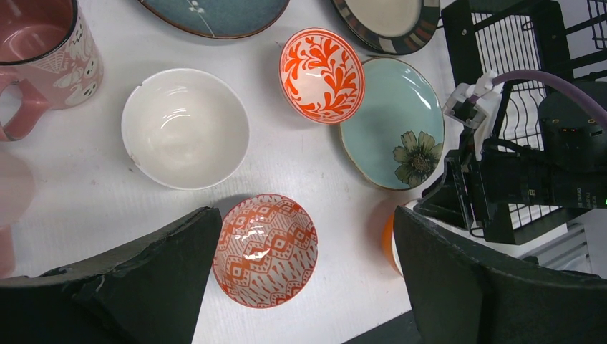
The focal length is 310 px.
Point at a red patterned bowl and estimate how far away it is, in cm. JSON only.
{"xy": [267, 247], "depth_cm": 36.7}
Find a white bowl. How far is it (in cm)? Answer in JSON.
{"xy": [185, 129], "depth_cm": 33.7}
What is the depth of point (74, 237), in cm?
30.0
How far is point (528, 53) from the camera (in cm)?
62.5
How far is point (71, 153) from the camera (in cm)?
30.5
